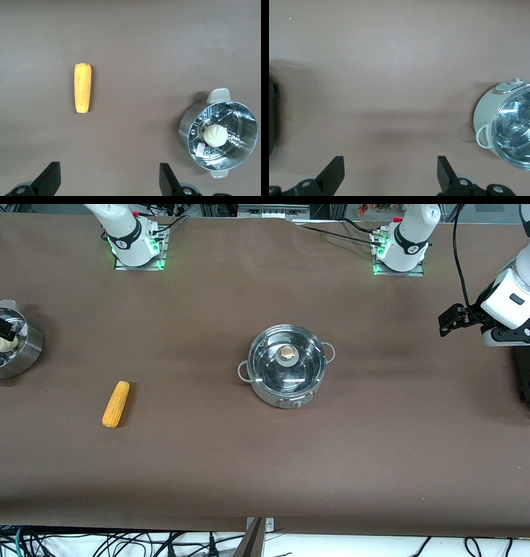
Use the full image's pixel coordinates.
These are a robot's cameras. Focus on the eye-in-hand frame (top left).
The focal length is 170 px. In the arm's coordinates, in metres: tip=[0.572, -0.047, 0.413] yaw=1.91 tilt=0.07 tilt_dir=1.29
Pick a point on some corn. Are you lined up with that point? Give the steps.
Corn: pixel (82, 88)
Going straight down, the gripper lands at: (111, 104)
Gap right in the image: about -0.083 m
Gap up in the image: about 0.057 m
Image right, in the arm's axes = (cos(yaw), sin(yaw)) = (cos(1.91), sin(1.91)) = (-0.333, 0.943)
Image up, in the arm's axes = (-sin(yaw), cos(yaw)) = (-0.943, -0.333)
Move = gap right * image right + gap up * image up = -0.083 * (-0.333, 0.943) + 0.057 * (-0.943, -0.333) = (-0.026, -0.097) m
New position = tip + move = (0.572, -0.047) + (-0.026, -0.097) = (0.546, -0.144) m
Distance to move = sqrt((-0.026)^2 + (-0.097)^2) = 0.100 m
Lined up (within 0.02 m)? 0.100 >= 0.02, so no
